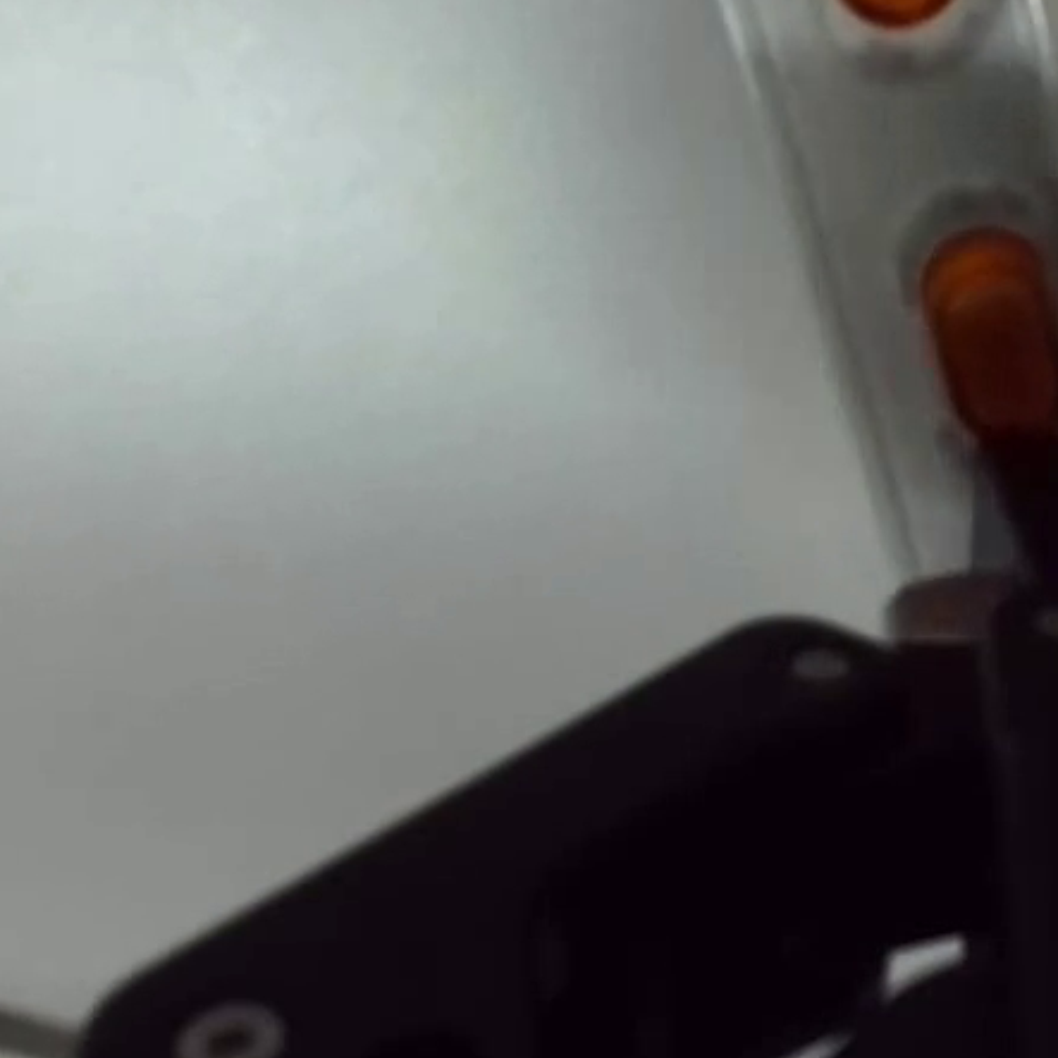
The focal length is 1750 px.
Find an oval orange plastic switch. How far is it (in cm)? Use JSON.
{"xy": [999, 323], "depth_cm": 16.3}
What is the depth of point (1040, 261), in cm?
16.5
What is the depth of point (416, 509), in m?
0.220
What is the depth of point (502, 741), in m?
0.234
